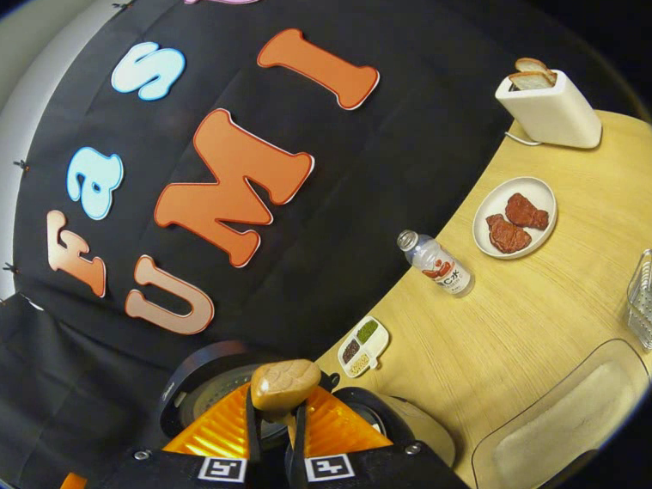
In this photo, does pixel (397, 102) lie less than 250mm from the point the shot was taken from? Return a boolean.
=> false
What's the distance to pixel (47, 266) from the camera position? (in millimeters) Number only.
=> 645
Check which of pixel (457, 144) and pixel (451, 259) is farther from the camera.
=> pixel (457, 144)
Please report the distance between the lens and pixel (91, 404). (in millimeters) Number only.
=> 498
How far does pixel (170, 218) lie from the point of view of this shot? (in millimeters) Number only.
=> 645
